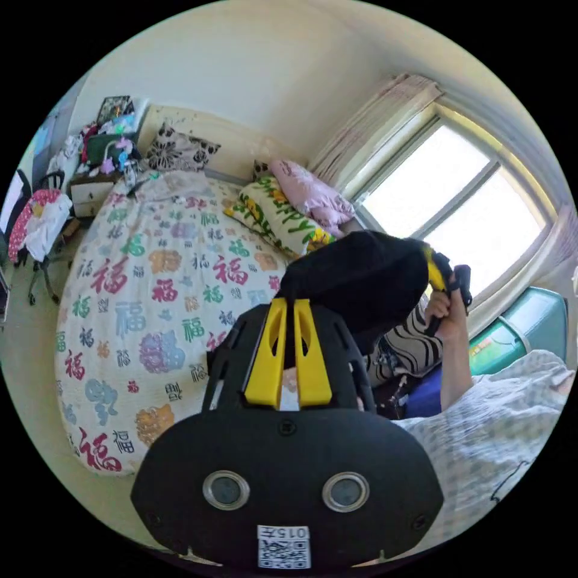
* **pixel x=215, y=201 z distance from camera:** 101.4 centimeters
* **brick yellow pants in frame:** no
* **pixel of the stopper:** not found
